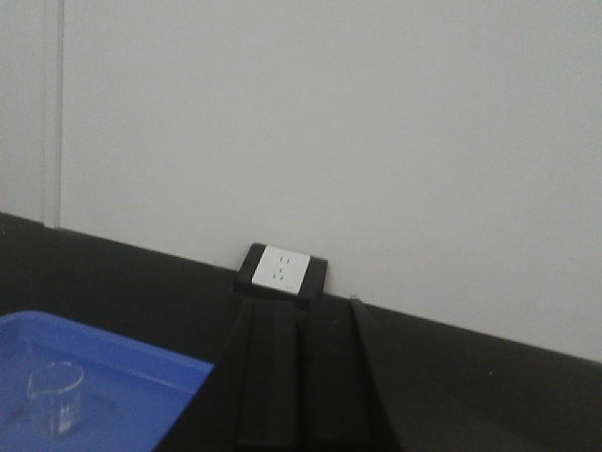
Looking at pixel (x=7, y=383) and pixel (x=564, y=200), what sits nearer the lens is pixel (x=7, y=383).
Pixel (x=183, y=201) lies at roughly 899 mm from the camera.
Pixel (x=92, y=53) is at a depth of 879 mm.
Depth comparison of pixel (x=456, y=198) and pixel (x=115, y=140): the farther is pixel (x=115, y=140).
